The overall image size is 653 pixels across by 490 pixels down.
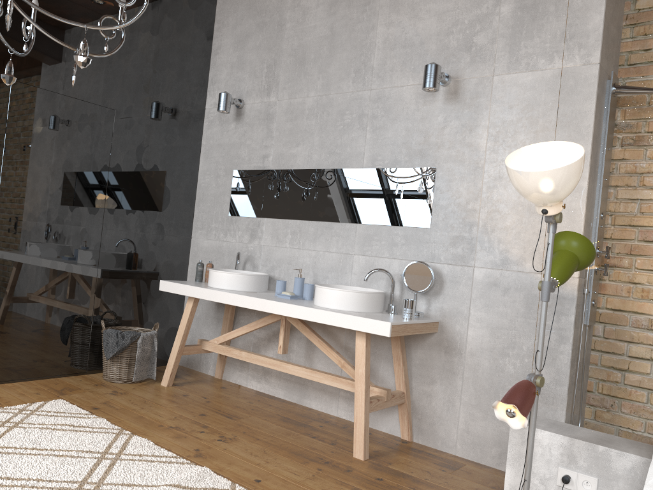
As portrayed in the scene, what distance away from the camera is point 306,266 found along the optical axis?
13.4 ft

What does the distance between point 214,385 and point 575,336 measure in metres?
2.81

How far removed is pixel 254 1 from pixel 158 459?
11.8 feet

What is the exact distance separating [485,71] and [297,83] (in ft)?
4.92

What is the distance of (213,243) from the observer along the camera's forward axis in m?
4.73

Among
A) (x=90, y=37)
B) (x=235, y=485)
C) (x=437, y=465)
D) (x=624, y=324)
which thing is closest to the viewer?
(x=624, y=324)

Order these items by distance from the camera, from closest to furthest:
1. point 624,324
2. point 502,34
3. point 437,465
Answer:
point 624,324
point 437,465
point 502,34

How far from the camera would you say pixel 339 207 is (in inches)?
155

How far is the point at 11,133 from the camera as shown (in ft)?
12.1

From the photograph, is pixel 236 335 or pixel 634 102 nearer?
pixel 634 102

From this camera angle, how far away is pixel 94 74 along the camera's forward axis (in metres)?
4.11

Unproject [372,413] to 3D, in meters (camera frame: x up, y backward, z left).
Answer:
(-1.09, -3.66, -0.30)

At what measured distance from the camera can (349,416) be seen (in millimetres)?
3763

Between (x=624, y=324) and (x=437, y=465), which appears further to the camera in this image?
(x=437, y=465)

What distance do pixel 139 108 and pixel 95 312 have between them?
5.29ft

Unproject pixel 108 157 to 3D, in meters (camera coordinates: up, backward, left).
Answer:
(0.66, -4.25, 1.64)

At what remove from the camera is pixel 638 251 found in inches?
87.9

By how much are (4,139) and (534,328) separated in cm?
347

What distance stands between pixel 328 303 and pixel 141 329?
1.82 metres

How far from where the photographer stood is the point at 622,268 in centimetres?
226

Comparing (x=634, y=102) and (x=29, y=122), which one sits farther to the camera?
(x=29, y=122)

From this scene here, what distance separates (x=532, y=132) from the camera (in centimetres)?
316

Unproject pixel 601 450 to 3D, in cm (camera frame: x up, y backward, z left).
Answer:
(-75, -207, -101)
